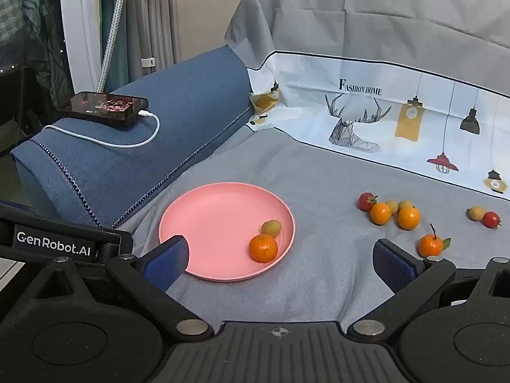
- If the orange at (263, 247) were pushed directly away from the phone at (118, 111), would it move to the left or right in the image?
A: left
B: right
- B
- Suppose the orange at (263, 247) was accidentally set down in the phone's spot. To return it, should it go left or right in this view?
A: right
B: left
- A
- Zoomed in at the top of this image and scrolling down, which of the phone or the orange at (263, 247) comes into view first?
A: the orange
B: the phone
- B
